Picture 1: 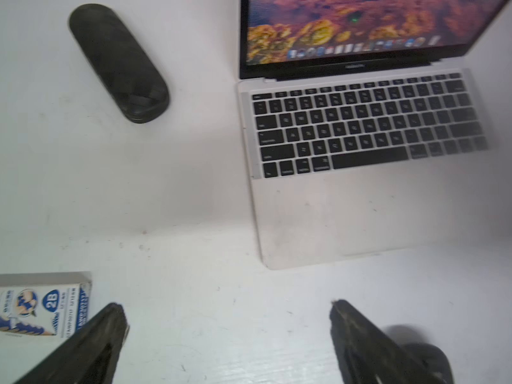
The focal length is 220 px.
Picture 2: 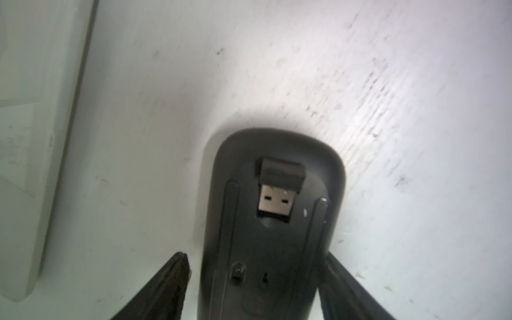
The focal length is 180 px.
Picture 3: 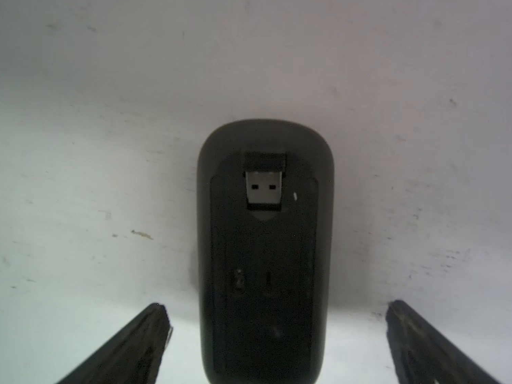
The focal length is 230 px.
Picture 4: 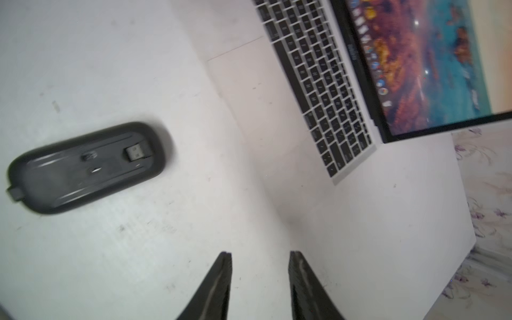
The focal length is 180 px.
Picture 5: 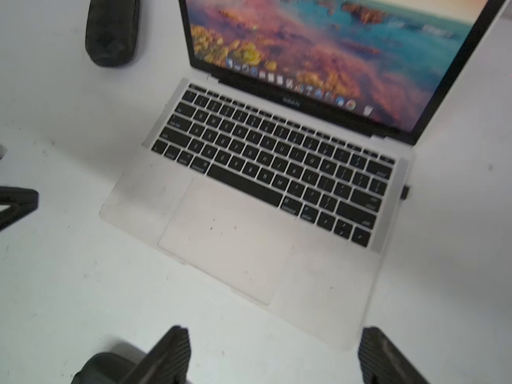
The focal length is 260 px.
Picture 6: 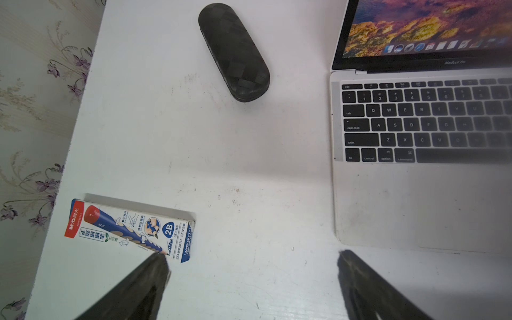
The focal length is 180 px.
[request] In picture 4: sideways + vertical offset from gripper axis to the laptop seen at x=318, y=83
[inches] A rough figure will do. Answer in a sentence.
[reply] Correction is 3 inches right and 3 inches up.
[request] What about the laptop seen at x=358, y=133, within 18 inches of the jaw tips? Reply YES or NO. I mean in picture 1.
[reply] YES.
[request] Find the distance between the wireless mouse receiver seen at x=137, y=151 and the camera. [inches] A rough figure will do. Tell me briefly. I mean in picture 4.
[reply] Roughly 7 inches from the viewpoint.
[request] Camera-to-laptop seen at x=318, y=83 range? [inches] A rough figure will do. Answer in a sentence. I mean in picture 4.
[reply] I'd say 10 inches.
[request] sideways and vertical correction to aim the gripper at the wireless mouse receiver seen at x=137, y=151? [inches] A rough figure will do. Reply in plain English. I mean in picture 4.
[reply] 5 inches left and 1 inch up to line up with the wireless mouse receiver seen at x=137, y=151.
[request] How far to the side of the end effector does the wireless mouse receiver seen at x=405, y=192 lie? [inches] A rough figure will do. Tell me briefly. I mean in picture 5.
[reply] Should be 6 inches right.
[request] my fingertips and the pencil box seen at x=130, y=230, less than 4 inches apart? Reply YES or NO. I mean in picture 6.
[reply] NO.
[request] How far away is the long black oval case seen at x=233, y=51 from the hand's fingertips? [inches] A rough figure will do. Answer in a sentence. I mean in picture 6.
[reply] The fingertips are 10 inches from the long black oval case seen at x=233, y=51.
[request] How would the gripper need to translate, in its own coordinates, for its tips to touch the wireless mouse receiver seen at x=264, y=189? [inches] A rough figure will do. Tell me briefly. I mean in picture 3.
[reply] Estimate: 0 inches left, 2 inches up and 0 inches forward.
